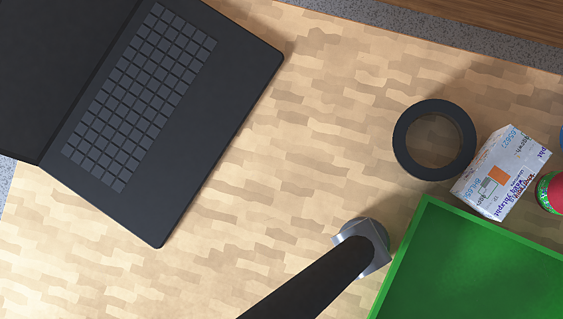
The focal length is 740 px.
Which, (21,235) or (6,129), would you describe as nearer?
(6,129)

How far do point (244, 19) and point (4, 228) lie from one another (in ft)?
1.58

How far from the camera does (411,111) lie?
996 mm

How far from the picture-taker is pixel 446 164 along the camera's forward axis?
3.392 feet

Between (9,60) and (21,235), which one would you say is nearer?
(9,60)

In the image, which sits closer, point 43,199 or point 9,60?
point 9,60

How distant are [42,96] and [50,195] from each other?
0.16m

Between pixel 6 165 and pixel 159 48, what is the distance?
0.90m

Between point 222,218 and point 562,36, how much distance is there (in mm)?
880

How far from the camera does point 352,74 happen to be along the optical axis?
1056mm

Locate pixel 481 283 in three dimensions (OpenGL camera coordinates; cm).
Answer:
(27.5, -17.0, -101.9)

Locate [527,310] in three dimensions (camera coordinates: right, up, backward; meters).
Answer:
(0.335, -0.205, -1.009)

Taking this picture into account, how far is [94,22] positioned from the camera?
3.434 ft

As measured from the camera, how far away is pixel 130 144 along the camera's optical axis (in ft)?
3.56

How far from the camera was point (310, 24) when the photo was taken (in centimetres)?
106.7

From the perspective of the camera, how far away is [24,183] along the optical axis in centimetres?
112.1

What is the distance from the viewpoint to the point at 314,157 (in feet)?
3.48

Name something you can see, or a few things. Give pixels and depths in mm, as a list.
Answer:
- laptop (127, 100): 1088 mm
- box (500, 172): 877 mm
